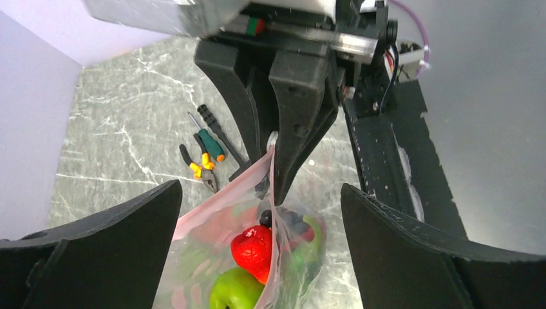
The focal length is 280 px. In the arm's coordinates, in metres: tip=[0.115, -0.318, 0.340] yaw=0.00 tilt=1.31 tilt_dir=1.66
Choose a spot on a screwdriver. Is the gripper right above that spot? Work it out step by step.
Screwdriver: at (213, 147)
Where the gripper would land: (335, 245)
Offset right in the picture ≈ -0.215 m
Offset up in the picture ≈ 0.184 m
Picture right, in the arm's axes = (cos(yaw), sin(yaw)) = (cos(0.00), sin(0.00)) = (1.000, 0.000)
Picture up, in the arm's axes = (-sin(yaw), cos(yaw)) = (0.000, 1.000)
Move = offset right * picture right + offset up * picture up = -0.215 * (1.000, 0.000) + 0.184 * (0.000, 1.000) = (-0.215, 0.184) m
New position = tip + move = (0.115, -0.318) + (-0.215, 0.184) = (-0.100, -0.134) m
Distance to move = sqrt((-0.215)^2 + 0.184^2) = 0.283 m
Lined up (within 0.02 m)? 0.283 >= 0.02, so no
